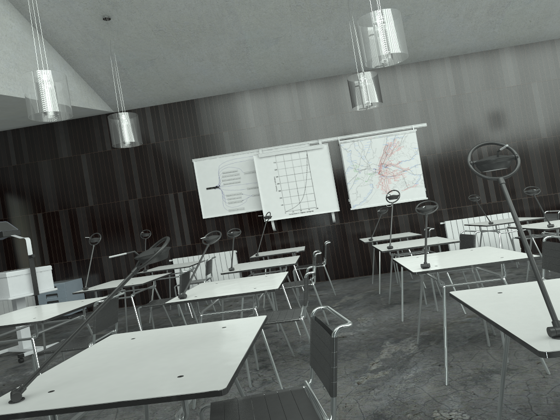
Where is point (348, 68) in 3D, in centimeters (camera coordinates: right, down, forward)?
(108, -225, 772)

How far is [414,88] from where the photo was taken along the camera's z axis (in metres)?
7.73

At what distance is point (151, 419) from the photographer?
2.88m

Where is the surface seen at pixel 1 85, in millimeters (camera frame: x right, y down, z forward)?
(-2985, -1341, 5205)

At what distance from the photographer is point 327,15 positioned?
21.4 ft

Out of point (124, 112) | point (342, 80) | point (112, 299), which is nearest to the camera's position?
point (112, 299)

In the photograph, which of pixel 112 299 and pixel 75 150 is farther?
pixel 75 150

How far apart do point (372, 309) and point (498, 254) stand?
2.28m

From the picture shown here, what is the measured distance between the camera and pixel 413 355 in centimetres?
336

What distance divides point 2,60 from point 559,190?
7.76m

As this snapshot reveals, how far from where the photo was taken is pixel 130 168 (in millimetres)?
8080

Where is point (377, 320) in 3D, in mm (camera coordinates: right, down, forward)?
(919, 1038, 4567)

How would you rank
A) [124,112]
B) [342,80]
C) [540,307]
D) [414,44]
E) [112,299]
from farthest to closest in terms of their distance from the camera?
1. [342,80]
2. [414,44]
3. [124,112]
4. [112,299]
5. [540,307]

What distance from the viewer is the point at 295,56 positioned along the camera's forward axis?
7.28 meters

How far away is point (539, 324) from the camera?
1368mm

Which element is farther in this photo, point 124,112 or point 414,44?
point 414,44

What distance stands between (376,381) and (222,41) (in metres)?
5.29

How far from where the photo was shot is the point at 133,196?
8.06 m

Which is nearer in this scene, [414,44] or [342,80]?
[414,44]

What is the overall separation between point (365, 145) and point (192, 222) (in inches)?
121

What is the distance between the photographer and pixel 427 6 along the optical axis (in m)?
6.57

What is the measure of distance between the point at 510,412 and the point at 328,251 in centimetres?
548

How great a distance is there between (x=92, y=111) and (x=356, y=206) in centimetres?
444
